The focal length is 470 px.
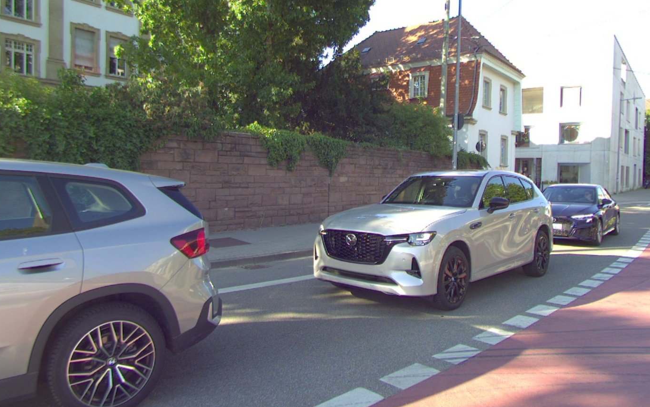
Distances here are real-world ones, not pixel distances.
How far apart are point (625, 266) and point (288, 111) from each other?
35.4 ft

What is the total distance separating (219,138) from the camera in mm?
11352

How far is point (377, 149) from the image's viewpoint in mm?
16562

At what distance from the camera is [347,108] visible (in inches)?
718

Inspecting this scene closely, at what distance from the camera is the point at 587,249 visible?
33.4ft

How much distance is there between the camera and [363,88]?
20284mm

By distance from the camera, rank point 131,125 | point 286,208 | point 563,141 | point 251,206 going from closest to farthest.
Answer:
point 131,125 → point 251,206 → point 286,208 → point 563,141

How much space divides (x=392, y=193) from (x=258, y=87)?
897 centimetres

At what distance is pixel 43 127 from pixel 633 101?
5846 centimetres

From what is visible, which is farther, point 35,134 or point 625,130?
point 625,130

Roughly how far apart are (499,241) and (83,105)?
8076 mm

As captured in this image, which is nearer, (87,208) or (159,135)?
(87,208)

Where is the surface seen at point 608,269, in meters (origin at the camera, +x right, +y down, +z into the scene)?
(4.75, 1.06, 7.98)

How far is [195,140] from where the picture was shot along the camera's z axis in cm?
1096

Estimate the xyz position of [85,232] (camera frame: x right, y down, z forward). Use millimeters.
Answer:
(-1518, 176, 2986)

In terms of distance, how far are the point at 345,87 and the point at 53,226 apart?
53.2 ft

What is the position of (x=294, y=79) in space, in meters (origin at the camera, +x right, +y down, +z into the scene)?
(-0.90, -3.56, 13.92)

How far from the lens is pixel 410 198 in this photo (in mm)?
6726

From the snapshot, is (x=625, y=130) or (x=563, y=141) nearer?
(x=563, y=141)

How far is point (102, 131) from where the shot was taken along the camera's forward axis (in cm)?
927

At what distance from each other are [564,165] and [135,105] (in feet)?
162

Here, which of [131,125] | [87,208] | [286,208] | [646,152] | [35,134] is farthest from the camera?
[646,152]

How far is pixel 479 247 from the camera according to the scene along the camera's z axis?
19.7 feet
